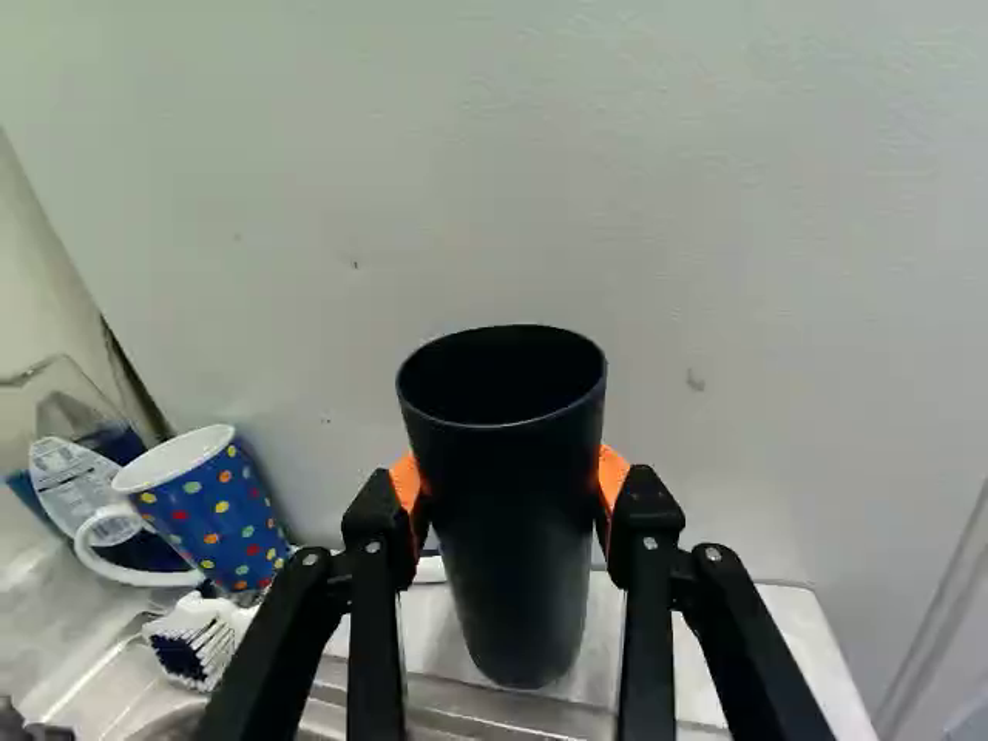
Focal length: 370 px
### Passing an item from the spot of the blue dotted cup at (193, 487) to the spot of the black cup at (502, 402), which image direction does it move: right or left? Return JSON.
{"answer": "right"}

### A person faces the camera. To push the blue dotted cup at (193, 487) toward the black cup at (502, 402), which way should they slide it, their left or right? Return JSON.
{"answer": "left"}

